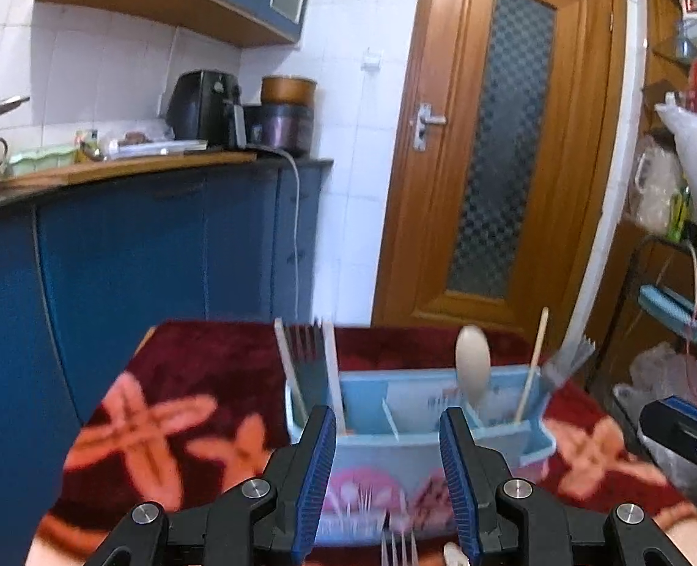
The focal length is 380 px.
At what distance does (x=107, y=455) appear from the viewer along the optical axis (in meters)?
0.251

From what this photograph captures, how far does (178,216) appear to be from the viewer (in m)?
0.794

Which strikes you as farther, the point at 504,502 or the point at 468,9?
the point at 468,9

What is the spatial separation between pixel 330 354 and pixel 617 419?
52.5 centimetres

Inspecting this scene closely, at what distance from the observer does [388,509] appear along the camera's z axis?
8.08 inches

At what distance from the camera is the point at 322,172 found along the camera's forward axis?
5.079 ft

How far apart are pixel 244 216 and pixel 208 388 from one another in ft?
2.581

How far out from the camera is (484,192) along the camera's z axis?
53.25 inches

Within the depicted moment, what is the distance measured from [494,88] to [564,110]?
28.8 cm

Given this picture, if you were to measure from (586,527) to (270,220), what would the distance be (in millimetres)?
1237

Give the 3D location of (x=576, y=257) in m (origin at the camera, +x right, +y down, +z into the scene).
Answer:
(0.913, -0.121, 1.326)

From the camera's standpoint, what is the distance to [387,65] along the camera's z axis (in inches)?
53.22

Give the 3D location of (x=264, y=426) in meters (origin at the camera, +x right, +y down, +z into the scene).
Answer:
(-0.079, 0.129, 0.323)

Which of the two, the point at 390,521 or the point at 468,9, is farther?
the point at 468,9

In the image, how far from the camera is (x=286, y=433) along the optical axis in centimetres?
31.8

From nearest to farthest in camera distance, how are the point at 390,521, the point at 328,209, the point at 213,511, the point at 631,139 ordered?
1. the point at 213,511
2. the point at 390,521
3. the point at 631,139
4. the point at 328,209

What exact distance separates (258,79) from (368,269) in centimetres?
102.2

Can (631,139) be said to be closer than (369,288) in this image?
Yes

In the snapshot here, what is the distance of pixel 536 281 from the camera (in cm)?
140.1

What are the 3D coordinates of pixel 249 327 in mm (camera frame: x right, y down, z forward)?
(-134, 58, 495)

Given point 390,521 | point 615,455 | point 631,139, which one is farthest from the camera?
point 631,139

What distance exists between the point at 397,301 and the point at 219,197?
877 mm

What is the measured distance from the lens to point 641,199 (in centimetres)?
97.5
